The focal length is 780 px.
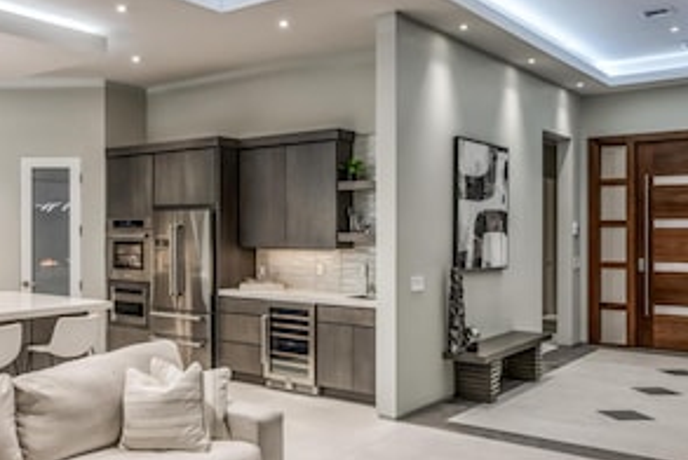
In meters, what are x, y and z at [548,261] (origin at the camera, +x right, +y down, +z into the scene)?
(2.39, 0.41, 9.96)

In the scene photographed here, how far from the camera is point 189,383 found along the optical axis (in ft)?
11.6

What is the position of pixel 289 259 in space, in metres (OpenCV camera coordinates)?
(-0.56, 0.30, 7.79)

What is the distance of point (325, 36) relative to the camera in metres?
6.72

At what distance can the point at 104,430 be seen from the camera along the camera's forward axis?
3421mm

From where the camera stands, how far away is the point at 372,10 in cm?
599

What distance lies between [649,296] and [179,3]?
6.83 meters

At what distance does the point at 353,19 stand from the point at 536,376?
3.83 metres

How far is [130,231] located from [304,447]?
12.3ft

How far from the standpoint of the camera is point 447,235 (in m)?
6.85

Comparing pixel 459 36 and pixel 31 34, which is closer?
pixel 31 34

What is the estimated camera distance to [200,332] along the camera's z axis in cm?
745

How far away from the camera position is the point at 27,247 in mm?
8105

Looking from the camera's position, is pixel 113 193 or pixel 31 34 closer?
pixel 31 34

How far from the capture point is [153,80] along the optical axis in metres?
8.37

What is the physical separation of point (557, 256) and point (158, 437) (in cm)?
742

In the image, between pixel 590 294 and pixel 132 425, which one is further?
pixel 590 294

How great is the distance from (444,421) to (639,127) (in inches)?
212

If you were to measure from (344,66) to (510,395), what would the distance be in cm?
336

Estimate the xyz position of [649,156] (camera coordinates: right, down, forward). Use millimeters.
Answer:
(3469, -836, 9921)

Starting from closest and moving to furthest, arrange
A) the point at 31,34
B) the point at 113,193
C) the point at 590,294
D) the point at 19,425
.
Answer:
the point at 19,425 < the point at 31,34 < the point at 113,193 < the point at 590,294

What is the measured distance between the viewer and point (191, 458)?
331 cm

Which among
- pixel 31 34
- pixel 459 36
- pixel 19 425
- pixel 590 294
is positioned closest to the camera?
pixel 19 425
